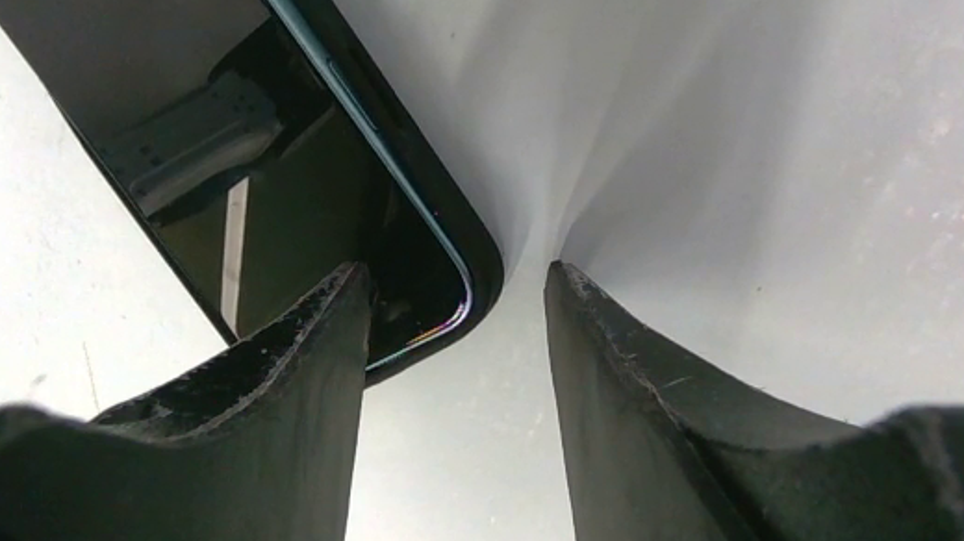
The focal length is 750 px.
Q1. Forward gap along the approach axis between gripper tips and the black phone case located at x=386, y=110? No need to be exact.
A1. 3 centimetres

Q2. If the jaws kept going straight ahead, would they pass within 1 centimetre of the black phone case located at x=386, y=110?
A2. nope

